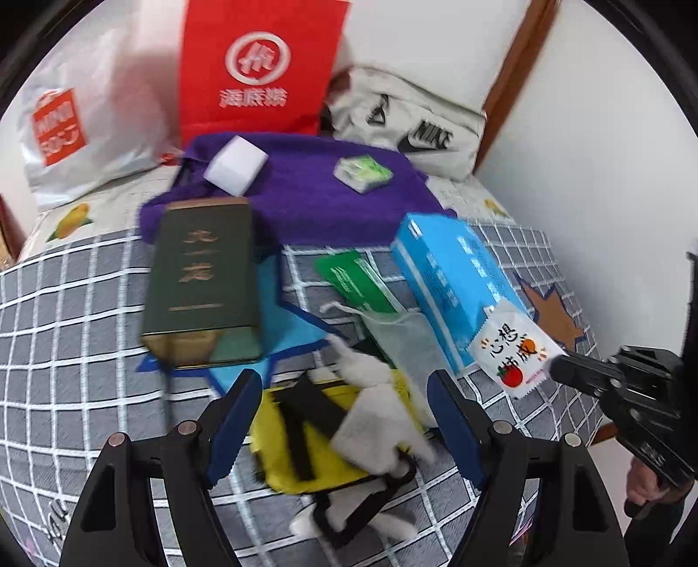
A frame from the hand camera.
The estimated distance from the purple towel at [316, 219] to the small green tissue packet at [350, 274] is 6.1 cm.
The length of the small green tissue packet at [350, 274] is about 7.7 cm.
